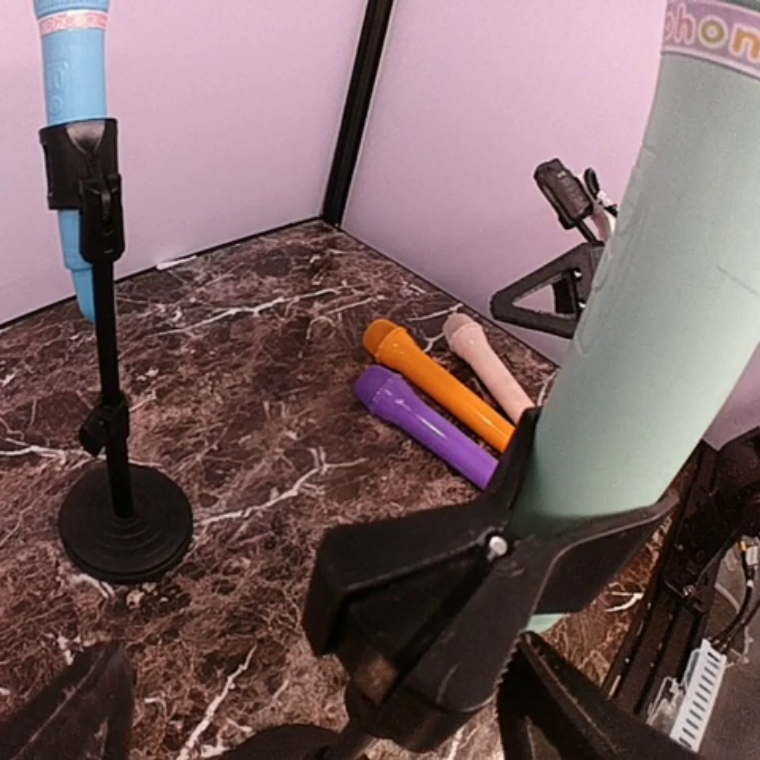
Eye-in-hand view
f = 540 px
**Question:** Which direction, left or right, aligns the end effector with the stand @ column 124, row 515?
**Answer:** left

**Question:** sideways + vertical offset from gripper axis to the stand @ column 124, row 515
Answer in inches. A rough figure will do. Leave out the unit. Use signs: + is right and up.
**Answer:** [-6, -7]

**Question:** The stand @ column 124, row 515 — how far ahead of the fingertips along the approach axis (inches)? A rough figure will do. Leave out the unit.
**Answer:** 10

